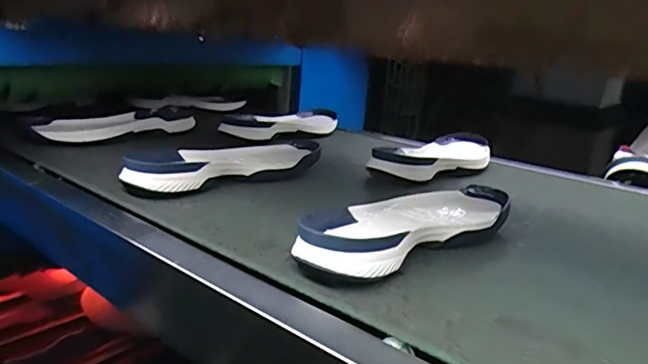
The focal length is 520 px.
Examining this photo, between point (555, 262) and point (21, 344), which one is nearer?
point (555, 262)

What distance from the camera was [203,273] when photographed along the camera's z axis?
19.55 inches

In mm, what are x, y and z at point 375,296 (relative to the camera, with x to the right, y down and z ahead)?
(47, 106, 481)

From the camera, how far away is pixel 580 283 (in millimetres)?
537

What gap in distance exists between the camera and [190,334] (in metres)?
0.754

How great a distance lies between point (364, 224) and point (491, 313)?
181 millimetres

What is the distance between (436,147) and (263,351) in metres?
0.583

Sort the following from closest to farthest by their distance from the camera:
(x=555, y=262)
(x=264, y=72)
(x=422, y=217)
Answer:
(x=555, y=262), (x=422, y=217), (x=264, y=72)

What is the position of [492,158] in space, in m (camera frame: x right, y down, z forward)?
(0.340, -0.047, 1.054)

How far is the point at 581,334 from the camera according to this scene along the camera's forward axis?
433 millimetres

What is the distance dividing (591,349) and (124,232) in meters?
0.492

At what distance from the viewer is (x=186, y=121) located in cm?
113.2

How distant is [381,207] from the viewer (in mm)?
645

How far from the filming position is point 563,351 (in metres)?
0.407

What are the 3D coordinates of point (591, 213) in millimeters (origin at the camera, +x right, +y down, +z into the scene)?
(399, 47, 781)

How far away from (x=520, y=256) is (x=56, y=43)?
0.704 metres

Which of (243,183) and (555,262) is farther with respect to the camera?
(243,183)

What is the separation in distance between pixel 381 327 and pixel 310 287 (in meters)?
0.083

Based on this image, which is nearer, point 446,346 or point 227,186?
point 446,346

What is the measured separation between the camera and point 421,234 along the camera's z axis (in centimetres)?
55.3

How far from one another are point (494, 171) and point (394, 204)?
41.8cm

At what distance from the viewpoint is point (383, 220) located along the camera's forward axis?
62.4cm

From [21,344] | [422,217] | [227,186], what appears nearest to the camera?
[422,217]
